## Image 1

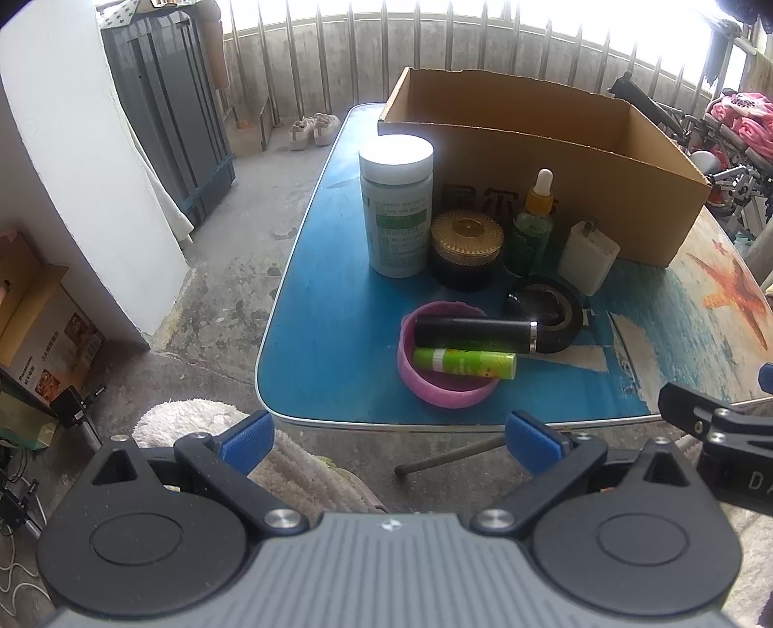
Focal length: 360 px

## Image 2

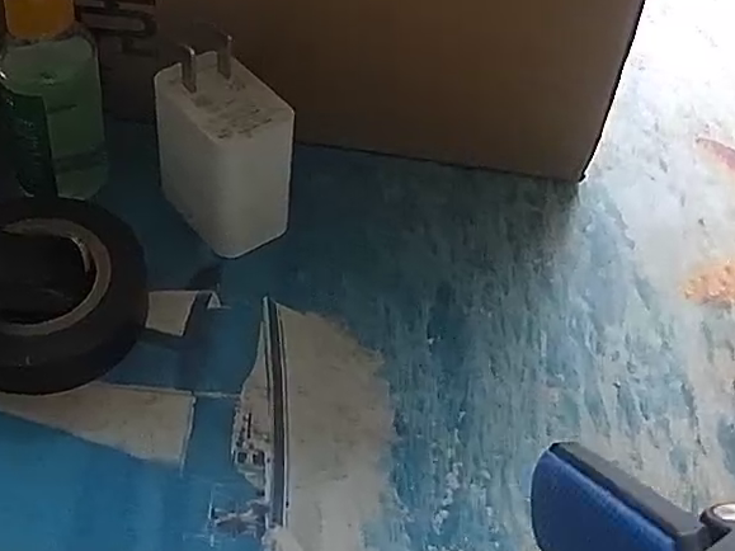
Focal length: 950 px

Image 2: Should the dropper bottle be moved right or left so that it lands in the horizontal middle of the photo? right
